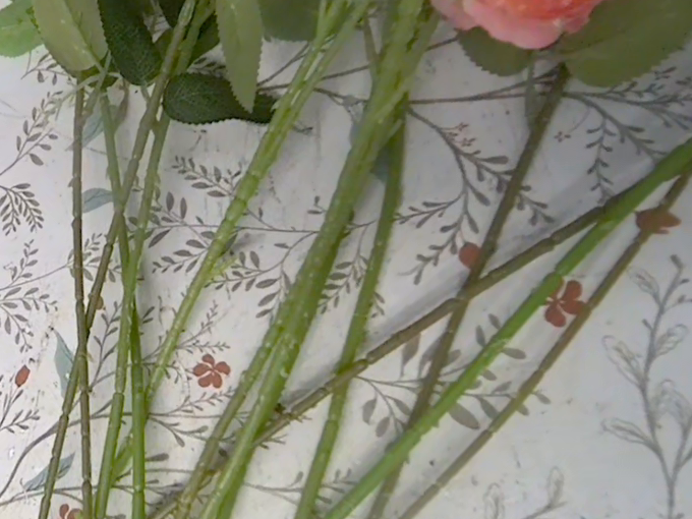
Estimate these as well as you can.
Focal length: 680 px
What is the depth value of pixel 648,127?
approximately 12.3 in
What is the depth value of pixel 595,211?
approximately 11.3 in
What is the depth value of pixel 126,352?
approximately 11.0 in
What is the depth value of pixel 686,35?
approximately 12.0 in
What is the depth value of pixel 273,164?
approximately 12.6 in
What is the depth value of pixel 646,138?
approximately 12.3 in
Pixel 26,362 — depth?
approximately 11.8 in
